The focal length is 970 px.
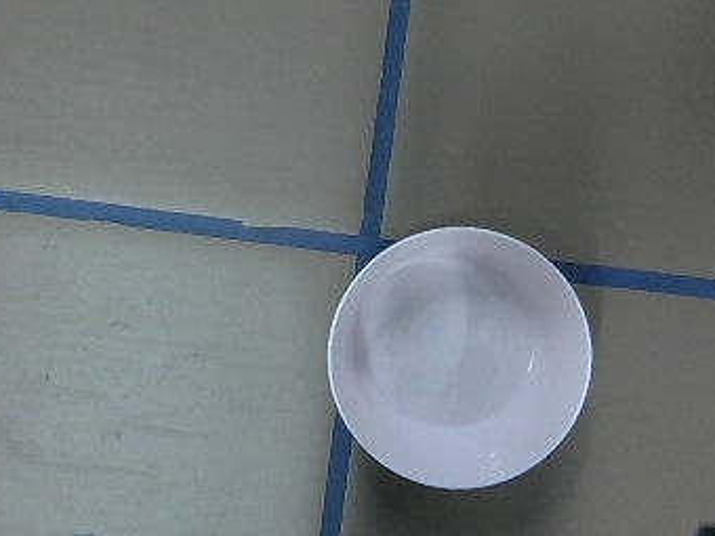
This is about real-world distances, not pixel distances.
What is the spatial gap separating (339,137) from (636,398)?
0.197 metres

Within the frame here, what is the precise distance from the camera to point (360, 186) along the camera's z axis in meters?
0.483

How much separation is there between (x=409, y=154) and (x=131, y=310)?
0.159 metres

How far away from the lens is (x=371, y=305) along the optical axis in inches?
19.10

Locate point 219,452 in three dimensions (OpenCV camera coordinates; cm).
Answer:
(-6.9, 9.3, 49.5)

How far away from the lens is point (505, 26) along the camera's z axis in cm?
47.6

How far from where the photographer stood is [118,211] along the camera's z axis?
481mm

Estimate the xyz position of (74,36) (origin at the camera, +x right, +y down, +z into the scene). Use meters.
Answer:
(-0.141, -0.115, 0.472)

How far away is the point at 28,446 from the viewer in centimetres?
49.2

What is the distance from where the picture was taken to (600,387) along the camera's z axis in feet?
1.625

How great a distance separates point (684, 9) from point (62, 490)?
392mm

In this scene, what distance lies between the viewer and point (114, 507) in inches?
19.54

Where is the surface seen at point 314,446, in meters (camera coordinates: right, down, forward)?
(-0.022, 0.089, 0.495)

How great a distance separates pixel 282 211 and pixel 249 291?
0.043 meters

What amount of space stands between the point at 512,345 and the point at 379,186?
0.336ft

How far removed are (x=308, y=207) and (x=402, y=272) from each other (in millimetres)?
57

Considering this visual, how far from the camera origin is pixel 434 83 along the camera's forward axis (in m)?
0.479

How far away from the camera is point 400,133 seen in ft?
1.577
